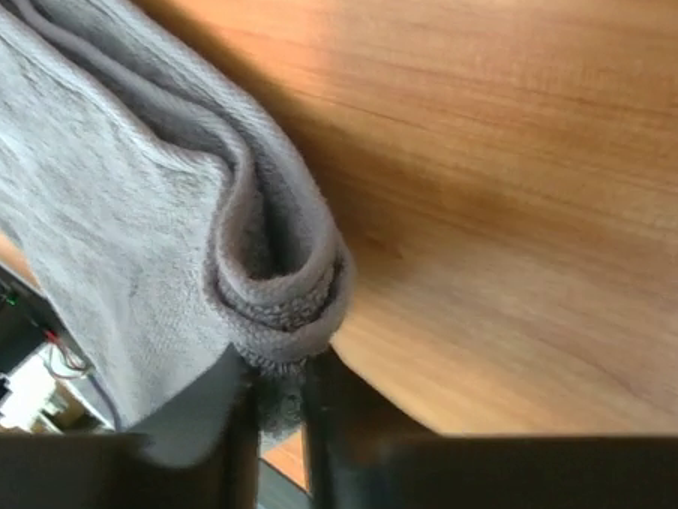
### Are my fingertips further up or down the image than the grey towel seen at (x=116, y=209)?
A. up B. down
B.

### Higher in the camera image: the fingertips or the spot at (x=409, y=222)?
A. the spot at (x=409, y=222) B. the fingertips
A.

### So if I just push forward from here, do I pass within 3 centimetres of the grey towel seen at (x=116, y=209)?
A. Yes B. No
B.

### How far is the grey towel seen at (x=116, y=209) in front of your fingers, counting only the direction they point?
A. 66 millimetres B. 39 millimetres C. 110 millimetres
B.

